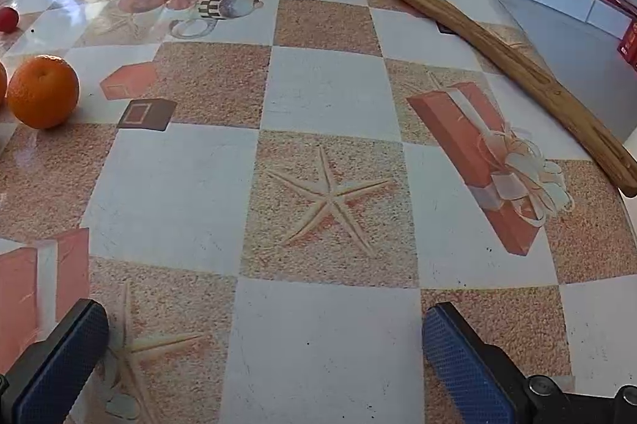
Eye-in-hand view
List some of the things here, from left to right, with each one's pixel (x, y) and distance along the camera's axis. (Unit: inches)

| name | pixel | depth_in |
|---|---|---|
| orange fruit | [43, 91] | 5.6 |
| red gift box | [507, 176] | 5.6 |

